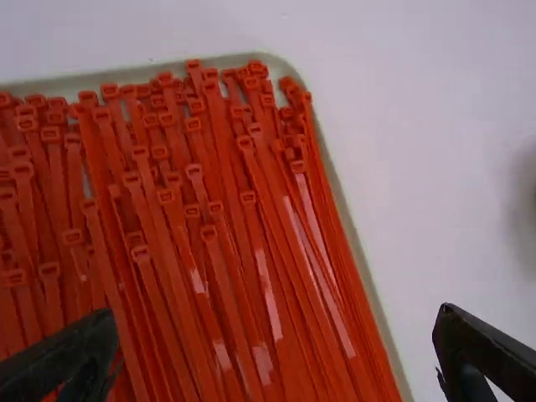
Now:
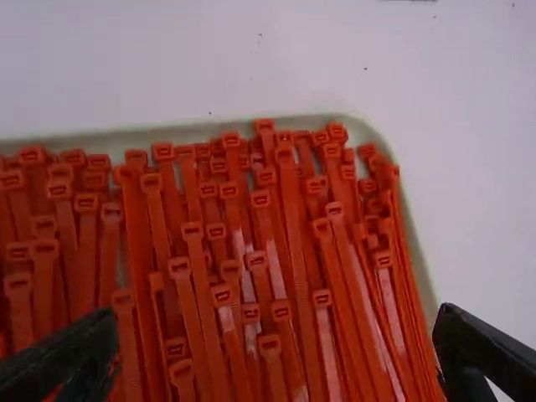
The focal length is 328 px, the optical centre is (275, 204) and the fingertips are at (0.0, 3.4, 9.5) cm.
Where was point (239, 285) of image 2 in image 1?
[181, 190]
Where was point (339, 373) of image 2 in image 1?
[266, 255]
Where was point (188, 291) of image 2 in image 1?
[141, 197]
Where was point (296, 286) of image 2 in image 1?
[228, 192]
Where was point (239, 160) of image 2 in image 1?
[175, 95]
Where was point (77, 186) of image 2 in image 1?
[41, 122]
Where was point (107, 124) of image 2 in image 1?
[60, 72]
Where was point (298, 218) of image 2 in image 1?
[226, 138]
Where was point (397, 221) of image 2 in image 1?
[310, 137]
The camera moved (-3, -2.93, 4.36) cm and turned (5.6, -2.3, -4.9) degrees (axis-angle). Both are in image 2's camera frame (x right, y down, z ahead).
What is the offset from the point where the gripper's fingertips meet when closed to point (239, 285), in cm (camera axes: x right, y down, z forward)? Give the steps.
In image 1: (181, 190)
Lens distortion: small
With the camera's turn undone = (181, 190) rotated by (-5.6, 2.3, 4.9) degrees = (195, 215)
Parallax in y = 215 - 285 = -70 px
Pixels from centre = 215 - 204 = 11 px
Depth = (focal length * move down - pixels from centre * move ahead) / parallax = (328 * (-2.93) - 11 * 4.36) / (-70) = (-961.04 - 47.96) / (-70) = -1009 / (-70) = 14.4 cm
Right of the camera = (x - centre x) * depth / focal length = (239 - 275) * 14.4 / 328 = -1.6 cm
Down from the camera = (y - centre y) * depth / focal length = (285 - 204) * 14.4 / 328 = 3.6 cm
Offset = (right, down, depth) - fingertips = (-1.6, 3.6, 14.4) - (0.0, 3.4, 9.5) = (-1.6, 0.2, 4.9) cm
Would the fingertips close on that exact spot? no
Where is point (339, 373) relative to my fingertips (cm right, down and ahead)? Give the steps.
In image 1: (266, 255)
Lens distortion: small
With the camera's turn undone = (266, 255) rotated by (-5.6, 2.3, 4.9) degrees = (273, 288)
Parallax in y = 288 - 373 = -85 px
Pixels from centre = 288 - 204 = 84 px
Depth = (focal length * move down - pixels from centre * move ahead) / parallax = (328 * (-2.93) - 84 * 4.36) / (-85) = (-961.04 - 366.24) / (-85) = -1327.28 / (-85) = 15.6 cm
Right of the camera ~ 3.1 cm
Down from the camera ~ 8.2 cm
Offset = (right, down, depth) - fingertips = (3.1, 8.2, 15.6) - (0.0, 3.4, 9.5) = (3.1, 4.8, 6.1) cm
Would the fingertips close on that exact spot? no
